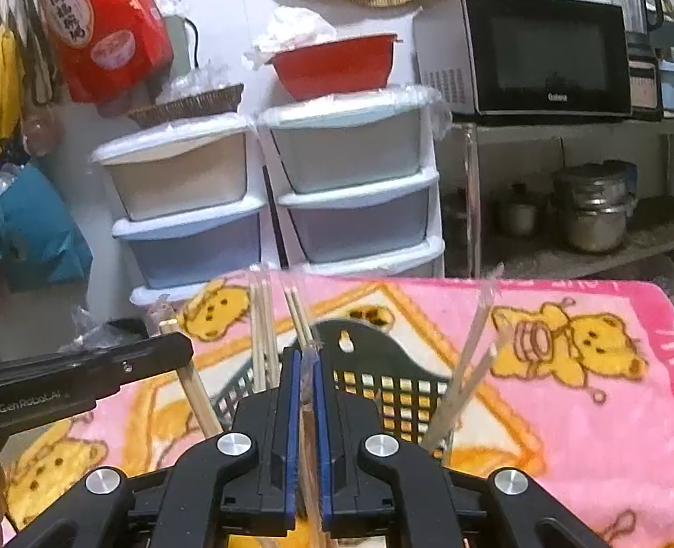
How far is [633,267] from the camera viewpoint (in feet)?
3.576

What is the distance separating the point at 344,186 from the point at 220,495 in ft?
2.553

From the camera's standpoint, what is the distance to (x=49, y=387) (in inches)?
4.55

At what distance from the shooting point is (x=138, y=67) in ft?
2.570

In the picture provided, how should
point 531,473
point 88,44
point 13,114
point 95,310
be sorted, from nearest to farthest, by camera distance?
1. point 531,473
2. point 88,44
3. point 13,114
4. point 95,310

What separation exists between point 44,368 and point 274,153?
746 millimetres

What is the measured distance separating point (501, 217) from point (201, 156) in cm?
81.3

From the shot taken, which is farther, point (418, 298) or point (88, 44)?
point (88, 44)

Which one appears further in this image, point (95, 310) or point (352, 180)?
point (95, 310)

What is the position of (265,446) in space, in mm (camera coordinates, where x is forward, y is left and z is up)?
(84, 15, -37)

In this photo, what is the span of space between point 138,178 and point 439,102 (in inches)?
24.79

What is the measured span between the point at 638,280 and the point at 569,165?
0.441m

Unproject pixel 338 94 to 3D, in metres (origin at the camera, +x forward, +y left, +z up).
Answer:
(0.736, -0.007, 0.335)

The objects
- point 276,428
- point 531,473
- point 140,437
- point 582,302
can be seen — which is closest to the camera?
point 276,428

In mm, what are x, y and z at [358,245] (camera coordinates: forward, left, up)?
(890, -46, 61)

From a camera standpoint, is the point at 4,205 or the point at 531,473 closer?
the point at 531,473

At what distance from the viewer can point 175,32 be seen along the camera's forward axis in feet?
2.874

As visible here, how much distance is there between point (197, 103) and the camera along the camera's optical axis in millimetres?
759

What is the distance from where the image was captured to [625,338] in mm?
450

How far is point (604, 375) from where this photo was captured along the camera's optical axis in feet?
1.316

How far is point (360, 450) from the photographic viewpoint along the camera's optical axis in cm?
8.1

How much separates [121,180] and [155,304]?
0.903 feet

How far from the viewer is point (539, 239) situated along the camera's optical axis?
1.070 meters
